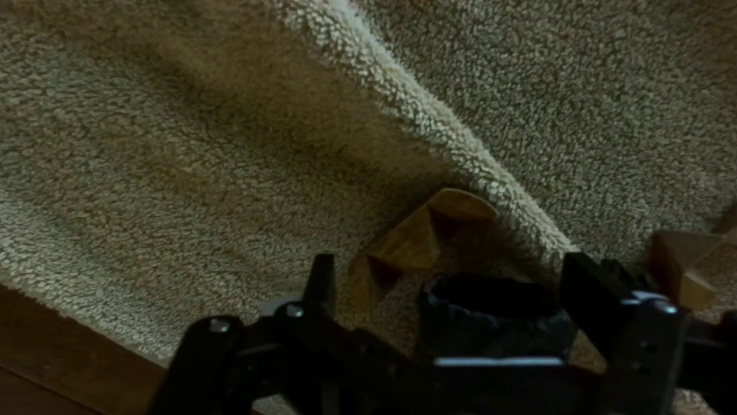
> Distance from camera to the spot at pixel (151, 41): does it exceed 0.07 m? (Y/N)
Y.
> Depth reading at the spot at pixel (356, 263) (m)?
The depth is 0.191 m.
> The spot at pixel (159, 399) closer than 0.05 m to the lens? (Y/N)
N.
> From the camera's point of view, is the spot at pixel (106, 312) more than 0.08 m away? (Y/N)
Y.
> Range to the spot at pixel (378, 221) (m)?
Estimated at 0.200 m.
